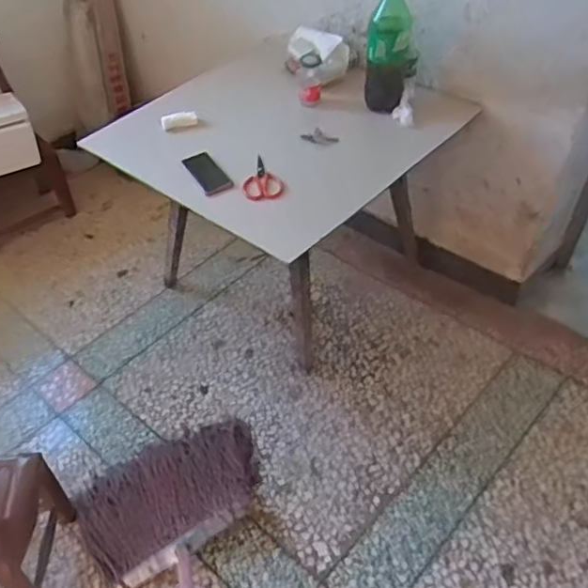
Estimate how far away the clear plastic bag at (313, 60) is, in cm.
163.4
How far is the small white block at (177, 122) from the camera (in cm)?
159.7
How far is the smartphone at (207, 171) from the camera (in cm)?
145.5
